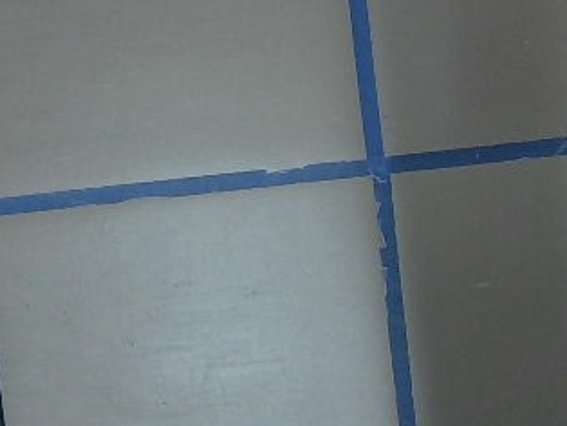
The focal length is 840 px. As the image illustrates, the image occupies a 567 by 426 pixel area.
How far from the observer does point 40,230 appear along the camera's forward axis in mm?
492

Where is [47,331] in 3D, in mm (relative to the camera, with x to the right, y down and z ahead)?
(-134, 67, 501)

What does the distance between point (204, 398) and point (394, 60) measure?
22.2 centimetres

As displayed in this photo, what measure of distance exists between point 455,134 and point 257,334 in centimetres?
16.1

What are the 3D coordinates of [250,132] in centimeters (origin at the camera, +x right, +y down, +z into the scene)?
(-1.9, -4.5, 47.1)

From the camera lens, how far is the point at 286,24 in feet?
1.51

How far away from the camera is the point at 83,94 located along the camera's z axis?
47.7 centimetres

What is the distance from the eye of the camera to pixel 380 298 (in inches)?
18.82

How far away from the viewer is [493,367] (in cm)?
47.8

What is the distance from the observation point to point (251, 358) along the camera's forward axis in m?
0.49

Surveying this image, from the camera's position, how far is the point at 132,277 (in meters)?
0.49

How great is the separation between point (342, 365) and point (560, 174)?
0.17 meters

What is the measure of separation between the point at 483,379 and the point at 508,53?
18.6cm

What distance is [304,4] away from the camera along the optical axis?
1.498ft

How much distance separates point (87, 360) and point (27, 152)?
12.3 cm

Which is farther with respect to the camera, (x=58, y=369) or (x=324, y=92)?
(x=58, y=369)

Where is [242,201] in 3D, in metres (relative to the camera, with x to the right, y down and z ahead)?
(-0.023, -0.007, 0.477)

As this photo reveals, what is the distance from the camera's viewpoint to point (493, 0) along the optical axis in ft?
1.46

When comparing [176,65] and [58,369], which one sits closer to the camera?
[176,65]

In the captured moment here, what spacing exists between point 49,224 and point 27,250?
1.9cm
